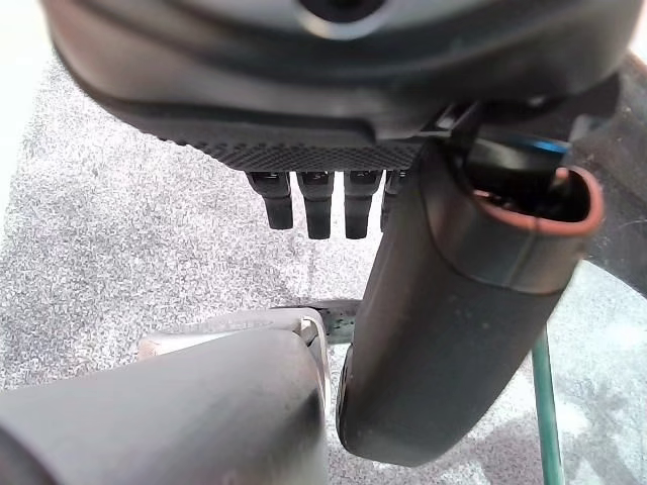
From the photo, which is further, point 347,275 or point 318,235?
point 347,275

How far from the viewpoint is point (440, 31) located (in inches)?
1.59

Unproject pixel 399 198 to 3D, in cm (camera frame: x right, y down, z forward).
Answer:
(1.3, -1.2, 6.2)

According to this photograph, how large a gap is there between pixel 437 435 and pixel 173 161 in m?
0.605

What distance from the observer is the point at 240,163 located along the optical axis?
3.57 inches

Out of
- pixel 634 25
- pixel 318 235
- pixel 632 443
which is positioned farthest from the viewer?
pixel 632 443

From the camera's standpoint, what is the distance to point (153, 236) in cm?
50.9

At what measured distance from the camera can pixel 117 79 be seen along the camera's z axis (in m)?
0.048

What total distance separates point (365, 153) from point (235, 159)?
3.7cm

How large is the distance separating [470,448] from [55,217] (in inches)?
30.29

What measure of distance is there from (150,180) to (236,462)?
22.73 inches

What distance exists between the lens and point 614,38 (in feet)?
0.132

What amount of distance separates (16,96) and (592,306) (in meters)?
1.169

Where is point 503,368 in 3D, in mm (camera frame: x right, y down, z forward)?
(35, 24, 64)

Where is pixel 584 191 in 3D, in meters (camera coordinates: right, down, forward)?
(0.041, -0.011, 0.050)

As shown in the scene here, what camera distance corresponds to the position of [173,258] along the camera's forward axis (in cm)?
49.9

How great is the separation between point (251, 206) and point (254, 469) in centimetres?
47.8

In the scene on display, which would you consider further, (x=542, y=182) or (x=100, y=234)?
(x=100, y=234)

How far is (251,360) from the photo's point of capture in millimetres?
127

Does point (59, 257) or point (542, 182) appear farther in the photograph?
point (59, 257)

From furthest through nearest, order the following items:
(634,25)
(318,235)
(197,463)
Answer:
(318,235) > (197,463) > (634,25)

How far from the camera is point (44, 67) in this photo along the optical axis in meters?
0.603

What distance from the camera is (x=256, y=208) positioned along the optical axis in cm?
52.1
